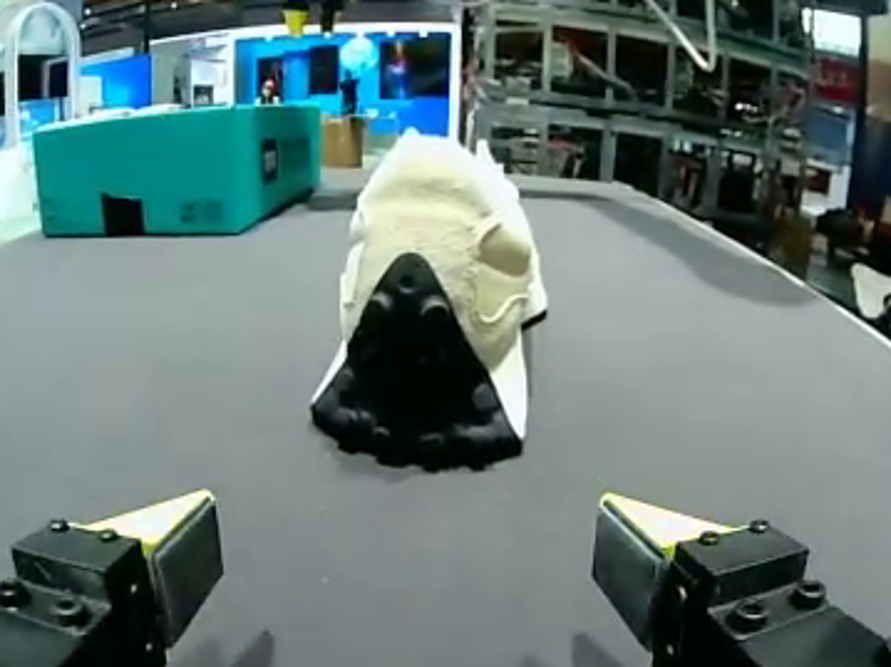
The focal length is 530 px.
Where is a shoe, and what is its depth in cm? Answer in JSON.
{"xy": [425, 385], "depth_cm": 19.0}
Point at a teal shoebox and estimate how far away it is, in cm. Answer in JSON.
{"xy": [204, 169], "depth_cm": 51.0}
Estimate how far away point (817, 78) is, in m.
2.06
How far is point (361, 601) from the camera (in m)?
0.14
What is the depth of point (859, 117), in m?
3.05
